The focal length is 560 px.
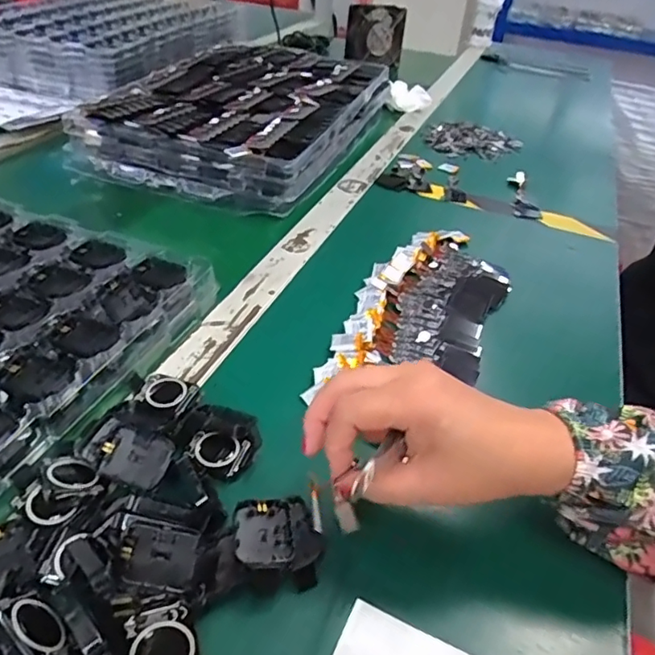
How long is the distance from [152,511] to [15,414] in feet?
0.398

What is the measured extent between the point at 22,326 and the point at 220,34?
0.923 metres

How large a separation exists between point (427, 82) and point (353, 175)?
3.025 feet

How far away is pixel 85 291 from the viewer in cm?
44.8

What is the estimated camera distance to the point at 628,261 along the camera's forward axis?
50.41 inches

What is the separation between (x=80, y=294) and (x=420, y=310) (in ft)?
0.932

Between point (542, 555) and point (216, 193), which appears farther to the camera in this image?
point (216, 193)

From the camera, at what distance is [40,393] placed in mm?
363

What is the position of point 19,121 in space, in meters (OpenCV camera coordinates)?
(-0.422, -0.282, 0.765)

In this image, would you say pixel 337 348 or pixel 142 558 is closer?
pixel 142 558

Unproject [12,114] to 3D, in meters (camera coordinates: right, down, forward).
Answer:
(-0.427, -0.289, 0.757)

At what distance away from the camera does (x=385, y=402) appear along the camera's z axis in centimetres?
27.3

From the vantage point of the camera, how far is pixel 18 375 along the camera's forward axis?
0.373 meters

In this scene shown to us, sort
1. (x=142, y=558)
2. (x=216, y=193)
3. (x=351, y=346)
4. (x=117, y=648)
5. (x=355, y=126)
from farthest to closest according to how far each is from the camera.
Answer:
(x=355, y=126) > (x=216, y=193) > (x=351, y=346) > (x=142, y=558) > (x=117, y=648)

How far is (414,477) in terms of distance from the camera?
10.91 inches

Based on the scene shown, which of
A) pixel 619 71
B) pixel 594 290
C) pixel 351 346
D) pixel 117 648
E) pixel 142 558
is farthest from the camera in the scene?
pixel 619 71

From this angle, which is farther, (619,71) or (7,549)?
(619,71)

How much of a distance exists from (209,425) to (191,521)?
3.20 inches

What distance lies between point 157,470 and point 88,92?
30.09 inches

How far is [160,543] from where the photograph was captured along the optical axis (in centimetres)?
28.2

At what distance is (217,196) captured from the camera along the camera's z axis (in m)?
0.658

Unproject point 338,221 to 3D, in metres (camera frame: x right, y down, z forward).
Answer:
(0.013, -0.122, 0.643)

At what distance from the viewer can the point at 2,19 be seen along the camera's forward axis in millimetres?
952
